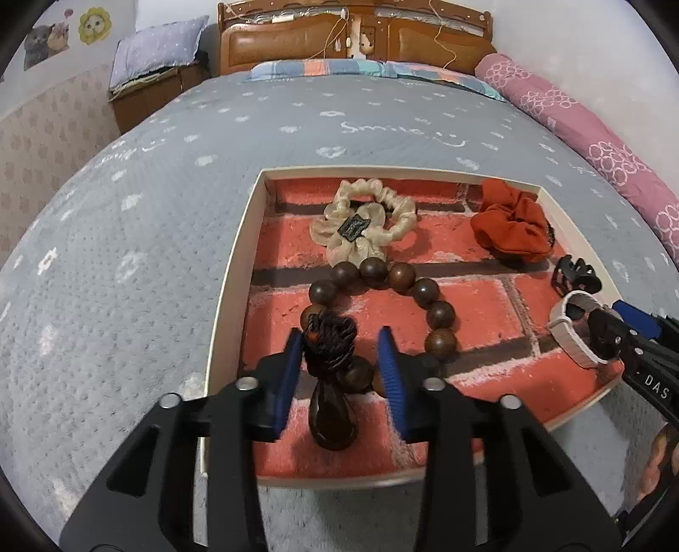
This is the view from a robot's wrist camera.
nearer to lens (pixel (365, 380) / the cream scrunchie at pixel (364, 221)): pixel (365, 380)
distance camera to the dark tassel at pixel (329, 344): 11.8 centimetres
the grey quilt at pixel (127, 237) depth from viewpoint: 21.6 centimetres
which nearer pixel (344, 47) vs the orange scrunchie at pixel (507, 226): the orange scrunchie at pixel (507, 226)
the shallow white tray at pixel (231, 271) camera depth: 14.9 centimetres
